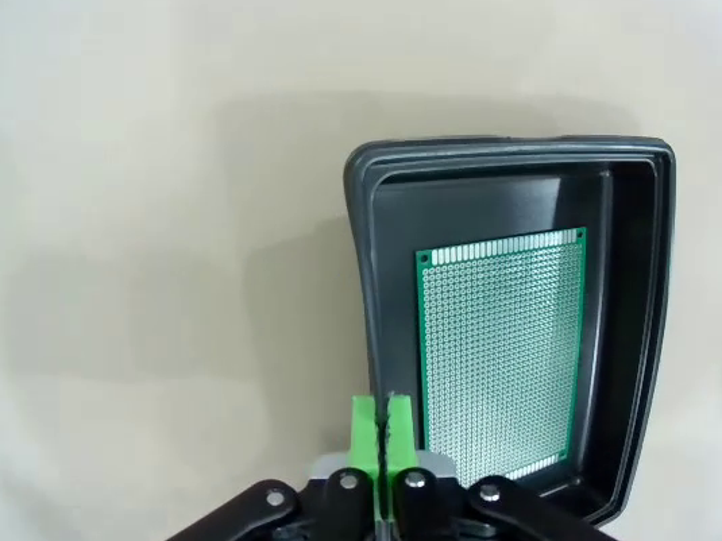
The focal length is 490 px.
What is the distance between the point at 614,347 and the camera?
0.184m

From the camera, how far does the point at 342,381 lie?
0.187 m

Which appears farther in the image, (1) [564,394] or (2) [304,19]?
(1) [564,394]

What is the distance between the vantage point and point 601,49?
0.177 m

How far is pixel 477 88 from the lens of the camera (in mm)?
172

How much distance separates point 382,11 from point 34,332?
178 mm

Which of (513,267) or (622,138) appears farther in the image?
(513,267)

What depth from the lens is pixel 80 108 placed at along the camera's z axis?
145 millimetres

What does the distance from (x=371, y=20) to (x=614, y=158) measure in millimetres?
98

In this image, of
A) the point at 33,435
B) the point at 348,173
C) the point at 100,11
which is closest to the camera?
the point at 348,173

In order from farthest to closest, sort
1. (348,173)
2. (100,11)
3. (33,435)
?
(33,435), (100,11), (348,173)

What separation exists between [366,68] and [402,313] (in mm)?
87

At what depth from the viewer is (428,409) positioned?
175 mm

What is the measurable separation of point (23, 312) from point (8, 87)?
8.6cm

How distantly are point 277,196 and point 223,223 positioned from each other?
0.021 meters

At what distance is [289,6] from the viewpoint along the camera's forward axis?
0.499 feet

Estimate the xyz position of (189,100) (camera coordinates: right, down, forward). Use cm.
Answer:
(-5.9, -5.8, 15.3)

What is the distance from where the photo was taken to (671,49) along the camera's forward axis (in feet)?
0.604

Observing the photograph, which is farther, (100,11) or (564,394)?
(564,394)

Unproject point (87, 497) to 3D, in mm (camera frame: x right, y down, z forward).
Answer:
(-124, 100, 176)

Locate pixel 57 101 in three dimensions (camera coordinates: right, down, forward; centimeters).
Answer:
(-10.9, -6.0, 14.3)

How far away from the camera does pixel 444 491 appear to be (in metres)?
0.102

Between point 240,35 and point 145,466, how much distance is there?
172 millimetres
